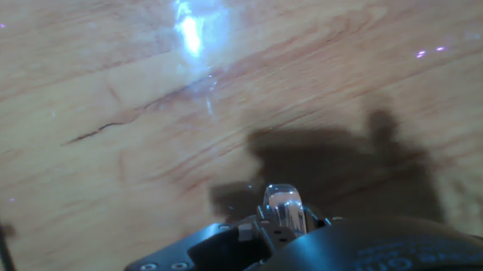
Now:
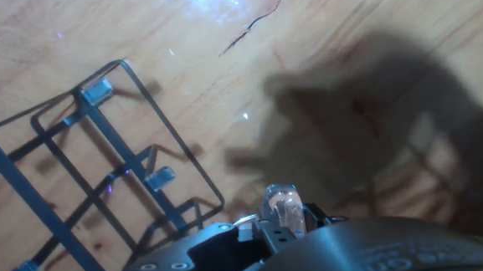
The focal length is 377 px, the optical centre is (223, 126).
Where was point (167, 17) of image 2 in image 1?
[21, 91]
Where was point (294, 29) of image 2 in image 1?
[144, 146]
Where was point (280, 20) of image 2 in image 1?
[133, 133]
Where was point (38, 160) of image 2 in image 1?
out of view
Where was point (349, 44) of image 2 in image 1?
[192, 178]
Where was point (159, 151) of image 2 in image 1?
out of view
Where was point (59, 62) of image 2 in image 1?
out of view
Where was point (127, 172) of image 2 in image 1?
out of view
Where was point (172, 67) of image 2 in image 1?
[10, 139]
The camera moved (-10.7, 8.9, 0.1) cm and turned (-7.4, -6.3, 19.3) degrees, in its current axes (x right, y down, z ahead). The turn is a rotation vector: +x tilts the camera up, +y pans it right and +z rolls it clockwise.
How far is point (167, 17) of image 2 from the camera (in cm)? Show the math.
In image 1: (21, 91)
Lens distortion: small
Corrected for the turn = (21, 91) rotated by (7.4, 6.3, -19.3) degrees = (61, 105)
Shift in x = 61 - 167 = -106 px
Pixels from centre = 61 - 223 = -162 px
Depth = (focal length * move right - pixels from centre * move ahead) / shift = (377 * (-10.7) - (-162) * 0.1) / (-106) = (-4033.9 - (-16.2)) / (-106) = -4017.7 / (-106) = 37.9 cm
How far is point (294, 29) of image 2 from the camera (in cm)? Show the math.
In image 1: (144, 146)
Lens distortion: small
Corrected for the turn = (144, 146) rotated by (7.4, 6.3, -19.3) degrees = (189, 116)
Shift in x = 189 - 294 = -105 px
Pixels from centre = 189 - 223 = -34 px
Depth = (focal length * move right - pixels from centre * move ahead) / shift = (377 * (-10.7) - (-34) * 0.1) / (-105) = (-4033.9 - (-3.4)) / (-105) = -4030.5 / (-105) = 38.4 cm
